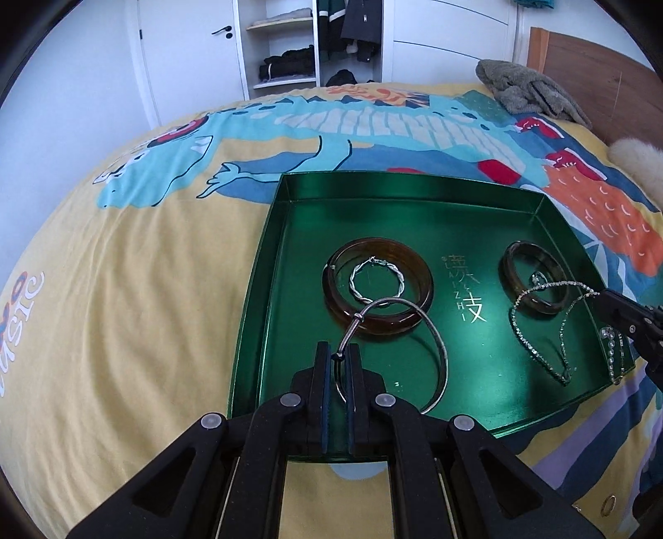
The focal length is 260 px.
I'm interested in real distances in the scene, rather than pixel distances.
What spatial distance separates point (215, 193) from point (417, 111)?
1.508ft

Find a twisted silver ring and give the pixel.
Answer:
(356, 277)

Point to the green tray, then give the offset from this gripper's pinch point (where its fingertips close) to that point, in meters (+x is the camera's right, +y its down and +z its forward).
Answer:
(265, 265), offset (-0.048, -0.046, 0.037)

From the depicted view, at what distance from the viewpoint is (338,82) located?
3.755ft

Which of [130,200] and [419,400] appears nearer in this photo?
[419,400]

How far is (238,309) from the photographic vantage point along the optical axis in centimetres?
17.0

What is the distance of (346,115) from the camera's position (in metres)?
0.410

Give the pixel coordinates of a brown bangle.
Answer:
(418, 273)

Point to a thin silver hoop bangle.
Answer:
(434, 331)

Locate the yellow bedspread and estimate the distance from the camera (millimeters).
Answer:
(124,310), 165 millimeters

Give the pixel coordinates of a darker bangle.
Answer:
(510, 256)

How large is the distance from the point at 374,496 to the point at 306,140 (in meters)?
0.404

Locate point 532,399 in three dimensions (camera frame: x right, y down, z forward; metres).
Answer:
(0.132, 0.079, 0.121)

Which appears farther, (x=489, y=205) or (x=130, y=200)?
(x=130, y=200)

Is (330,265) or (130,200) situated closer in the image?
(330,265)

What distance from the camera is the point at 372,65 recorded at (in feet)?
3.625

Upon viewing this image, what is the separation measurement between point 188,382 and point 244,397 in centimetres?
5.3

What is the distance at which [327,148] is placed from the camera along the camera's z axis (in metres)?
0.311

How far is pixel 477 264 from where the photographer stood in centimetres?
19.1

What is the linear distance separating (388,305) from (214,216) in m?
0.192

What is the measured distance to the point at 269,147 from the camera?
0.331 metres

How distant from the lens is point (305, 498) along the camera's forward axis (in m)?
0.099

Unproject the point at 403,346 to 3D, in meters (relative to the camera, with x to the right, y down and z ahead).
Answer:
(0.041, 0.040, 0.151)
